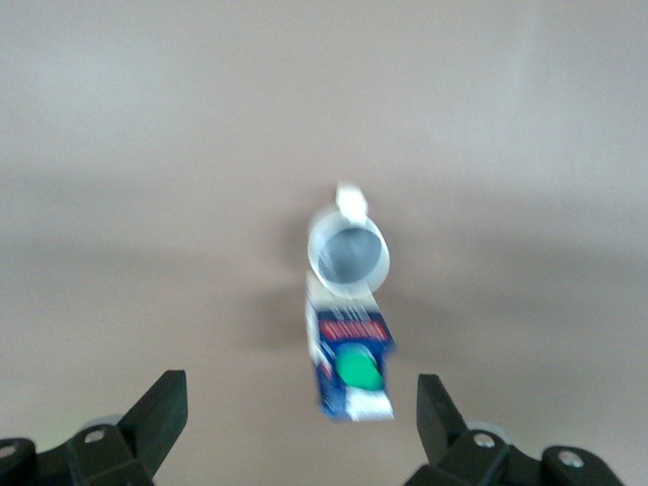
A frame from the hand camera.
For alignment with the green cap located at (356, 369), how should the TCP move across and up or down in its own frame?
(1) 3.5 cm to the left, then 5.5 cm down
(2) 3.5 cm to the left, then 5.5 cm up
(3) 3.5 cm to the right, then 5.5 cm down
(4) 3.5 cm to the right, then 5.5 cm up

(3)

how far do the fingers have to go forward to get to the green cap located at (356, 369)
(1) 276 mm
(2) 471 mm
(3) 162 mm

(3)

